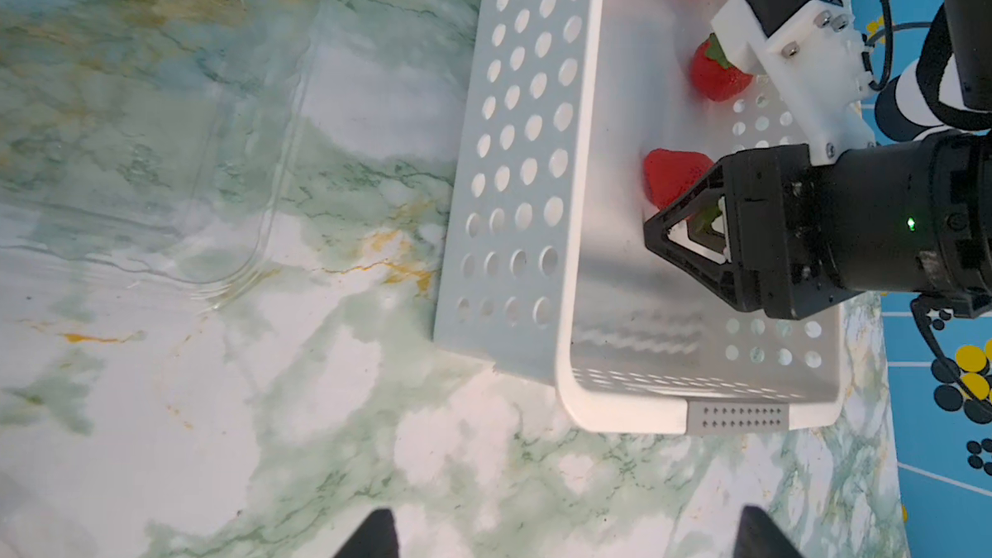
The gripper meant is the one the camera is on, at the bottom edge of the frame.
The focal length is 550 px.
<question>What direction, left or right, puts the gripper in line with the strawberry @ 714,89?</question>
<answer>right</answer>
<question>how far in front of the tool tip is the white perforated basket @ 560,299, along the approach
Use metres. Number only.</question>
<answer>0.070</answer>
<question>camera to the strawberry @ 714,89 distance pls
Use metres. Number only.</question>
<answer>0.346</answer>
